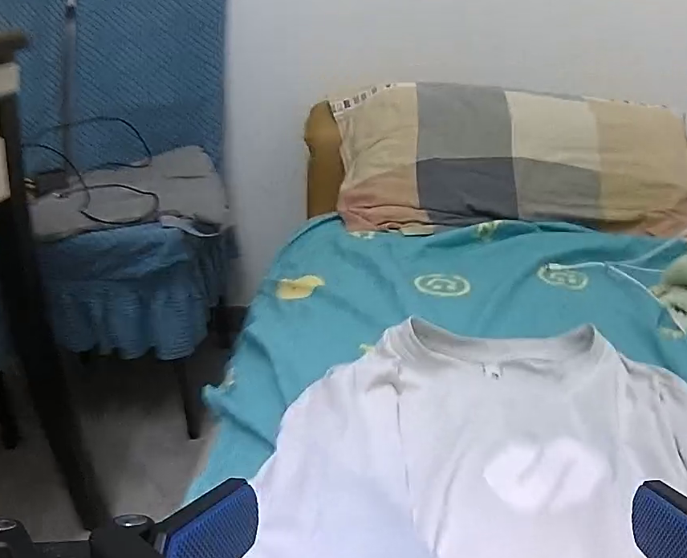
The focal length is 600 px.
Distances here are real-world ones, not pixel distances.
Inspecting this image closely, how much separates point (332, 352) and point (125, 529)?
550mm

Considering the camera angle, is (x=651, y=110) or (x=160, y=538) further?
(x=651, y=110)

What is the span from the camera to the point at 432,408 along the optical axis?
52.3 cm

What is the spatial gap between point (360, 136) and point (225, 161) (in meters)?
0.387

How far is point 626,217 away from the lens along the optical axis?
995 mm

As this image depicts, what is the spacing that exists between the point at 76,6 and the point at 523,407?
1.274 metres

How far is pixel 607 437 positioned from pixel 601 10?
1.046 metres

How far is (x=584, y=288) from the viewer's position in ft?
2.587

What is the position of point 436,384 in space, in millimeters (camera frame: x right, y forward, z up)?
(88, 559, -101)

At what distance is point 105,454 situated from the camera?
1.086 m

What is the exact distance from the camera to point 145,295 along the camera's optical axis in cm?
101.1

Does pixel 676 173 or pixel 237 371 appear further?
pixel 676 173

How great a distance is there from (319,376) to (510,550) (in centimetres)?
28.0

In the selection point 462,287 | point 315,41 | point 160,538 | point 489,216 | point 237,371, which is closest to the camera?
point 160,538

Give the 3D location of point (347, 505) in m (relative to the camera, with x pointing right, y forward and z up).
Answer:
(-0.001, 0.397, -0.157)

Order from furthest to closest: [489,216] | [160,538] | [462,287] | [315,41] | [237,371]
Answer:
[315,41]
[489,216]
[462,287]
[237,371]
[160,538]

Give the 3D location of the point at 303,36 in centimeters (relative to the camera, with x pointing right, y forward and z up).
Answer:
(-10.1, 123.0, 52.7)

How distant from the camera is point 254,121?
1.309m

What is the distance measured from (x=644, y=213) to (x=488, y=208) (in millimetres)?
311

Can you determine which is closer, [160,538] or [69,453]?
[160,538]

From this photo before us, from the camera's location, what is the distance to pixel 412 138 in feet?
3.476

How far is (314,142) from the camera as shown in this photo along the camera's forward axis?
3.851 feet

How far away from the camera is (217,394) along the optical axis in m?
0.578
